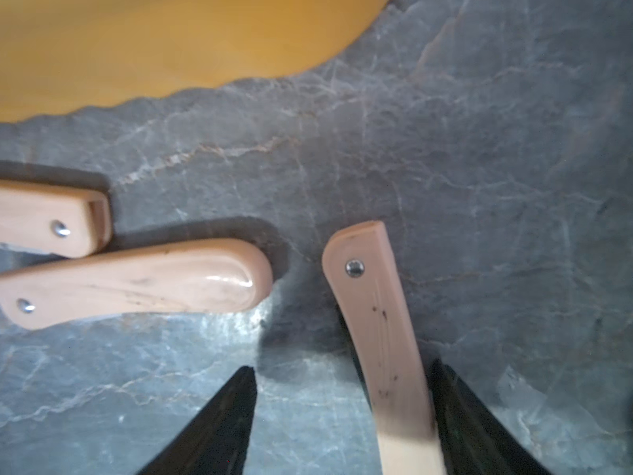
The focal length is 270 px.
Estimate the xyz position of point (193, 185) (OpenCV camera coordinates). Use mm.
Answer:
(-40, -16, 92)

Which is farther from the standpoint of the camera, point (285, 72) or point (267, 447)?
point (267, 447)

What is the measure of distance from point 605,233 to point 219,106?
4.86 inches

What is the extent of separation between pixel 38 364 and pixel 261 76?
0.140 metres

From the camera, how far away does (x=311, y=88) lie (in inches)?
3.10

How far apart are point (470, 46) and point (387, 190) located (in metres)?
0.043

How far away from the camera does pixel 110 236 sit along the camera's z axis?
10.1cm

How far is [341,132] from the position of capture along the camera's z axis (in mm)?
80

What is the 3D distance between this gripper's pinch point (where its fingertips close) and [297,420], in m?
0.026

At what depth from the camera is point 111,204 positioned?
99mm

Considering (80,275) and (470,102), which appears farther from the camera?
(80,275)

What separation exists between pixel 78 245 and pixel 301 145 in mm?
80

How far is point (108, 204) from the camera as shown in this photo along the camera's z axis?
0.323ft

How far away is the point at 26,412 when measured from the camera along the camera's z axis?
0.128 m

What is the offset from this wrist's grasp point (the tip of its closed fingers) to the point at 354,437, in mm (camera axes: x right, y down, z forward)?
(6, 23, 8)

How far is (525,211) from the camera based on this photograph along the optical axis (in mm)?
76

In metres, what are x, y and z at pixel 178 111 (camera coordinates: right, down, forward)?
(-0.043, -0.037, 0.087)

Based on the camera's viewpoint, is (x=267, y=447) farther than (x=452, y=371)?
Yes

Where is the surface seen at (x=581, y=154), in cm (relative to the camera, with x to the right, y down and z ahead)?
(7.7, -2.2, 7.0)

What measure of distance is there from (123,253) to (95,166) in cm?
2.9

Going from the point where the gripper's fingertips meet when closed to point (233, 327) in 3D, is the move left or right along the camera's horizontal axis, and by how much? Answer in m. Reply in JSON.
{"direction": "left", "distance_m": 0.040}

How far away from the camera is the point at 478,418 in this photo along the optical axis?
0.069 m

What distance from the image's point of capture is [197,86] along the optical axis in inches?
3.27

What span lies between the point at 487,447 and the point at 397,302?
1.52 inches

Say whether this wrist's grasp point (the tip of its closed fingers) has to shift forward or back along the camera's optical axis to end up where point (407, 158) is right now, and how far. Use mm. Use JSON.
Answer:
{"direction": "back", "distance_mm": 17}
